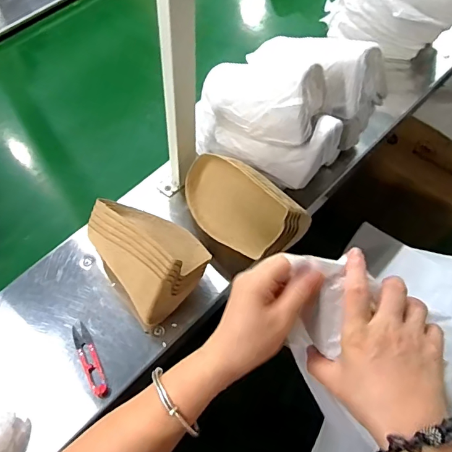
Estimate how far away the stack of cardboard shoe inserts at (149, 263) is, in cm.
58.7
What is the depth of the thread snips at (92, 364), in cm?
55.9
